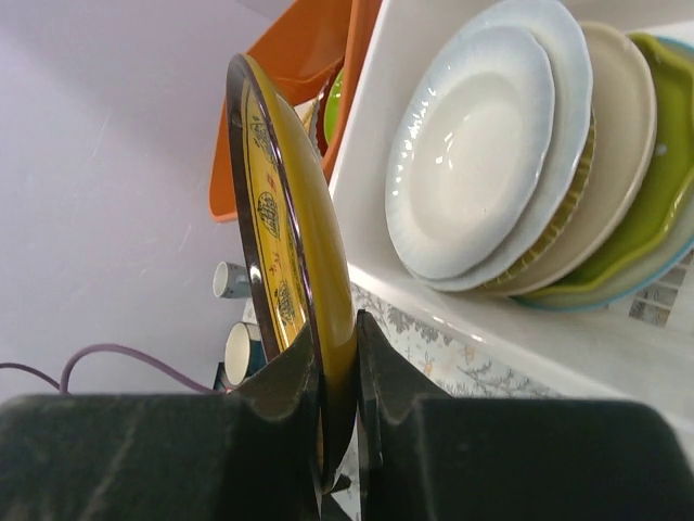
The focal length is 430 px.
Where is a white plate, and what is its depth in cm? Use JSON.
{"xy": [471, 143], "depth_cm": 32.5}
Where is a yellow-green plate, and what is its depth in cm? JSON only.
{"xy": [644, 228], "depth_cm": 25.9}
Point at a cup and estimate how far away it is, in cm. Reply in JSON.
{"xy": [244, 353], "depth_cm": 73.9}
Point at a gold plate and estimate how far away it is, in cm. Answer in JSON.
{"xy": [280, 276], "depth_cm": 21.0}
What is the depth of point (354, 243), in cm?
40.0
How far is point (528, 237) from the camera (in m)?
0.246
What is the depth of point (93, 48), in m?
0.710
